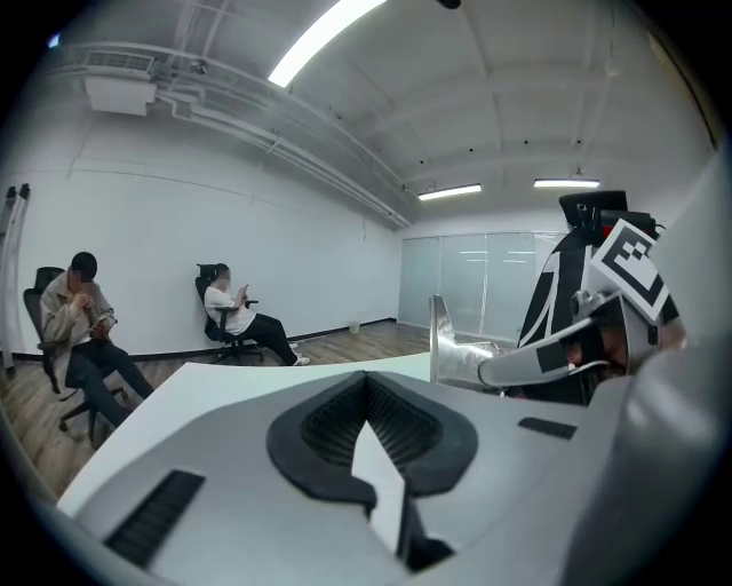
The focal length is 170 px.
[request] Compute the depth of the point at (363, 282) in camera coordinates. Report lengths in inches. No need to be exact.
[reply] The camera is 149 inches from the point at (363, 282).
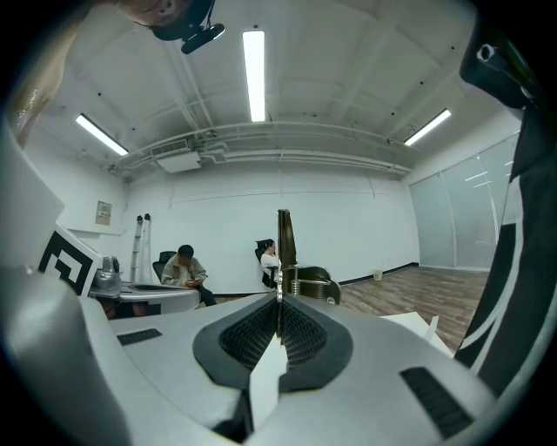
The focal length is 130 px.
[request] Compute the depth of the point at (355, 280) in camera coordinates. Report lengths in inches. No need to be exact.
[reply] The camera is 102 inches from the point at (355, 280).
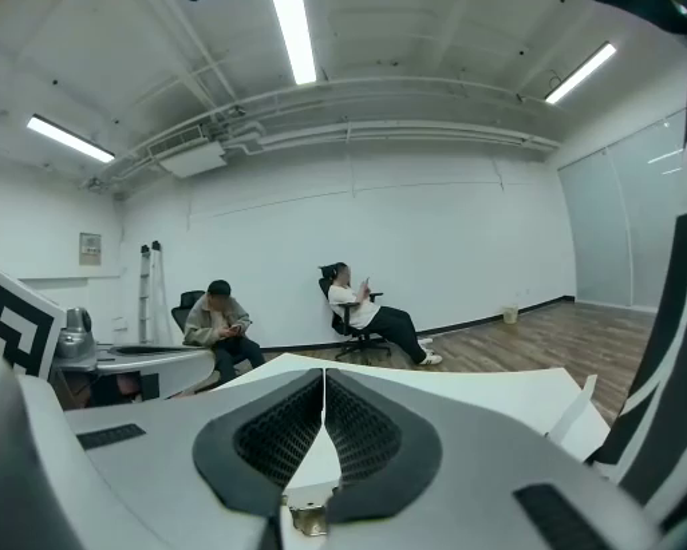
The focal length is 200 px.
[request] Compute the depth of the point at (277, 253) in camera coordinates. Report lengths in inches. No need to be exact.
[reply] The camera is 98 inches from the point at (277, 253).
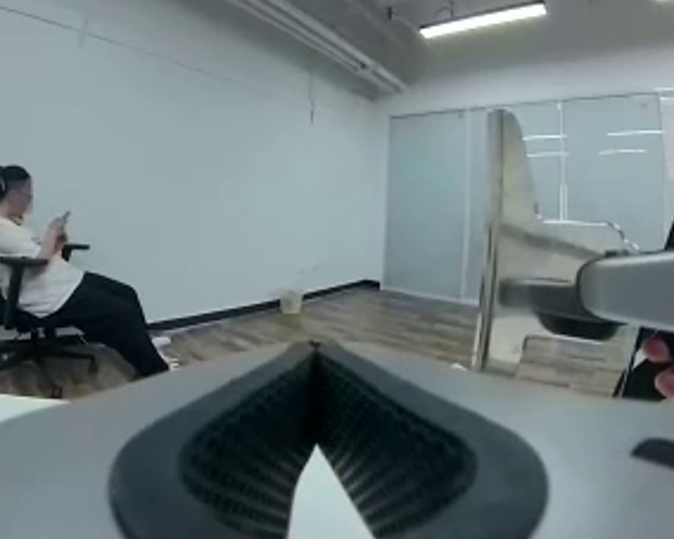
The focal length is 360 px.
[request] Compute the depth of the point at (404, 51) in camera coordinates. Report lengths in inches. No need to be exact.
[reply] The camera is 163 inches from the point at (404, 51).
